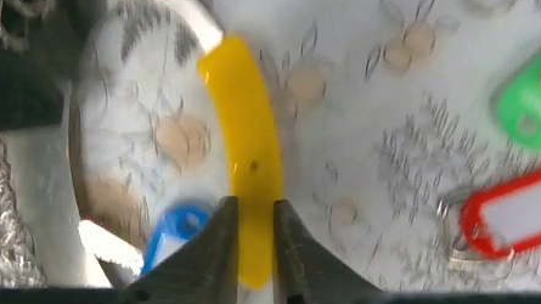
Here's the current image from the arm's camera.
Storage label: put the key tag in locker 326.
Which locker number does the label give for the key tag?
The label says locker 326.
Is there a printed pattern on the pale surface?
Yes, leaves and flowers
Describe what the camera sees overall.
A curved yellow object lies on a pale surface with a leafy, floral print, and its lower end is between two dark gripper fingertips. A blue tag is at the lower left, a red-rimmed tag is at the right, and part of a green item shows at the right edge. A curved, pale rim and some dark shapes are on the left.
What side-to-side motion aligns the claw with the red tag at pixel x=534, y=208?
right: 84 mm
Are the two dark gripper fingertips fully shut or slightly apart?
Slightly apart
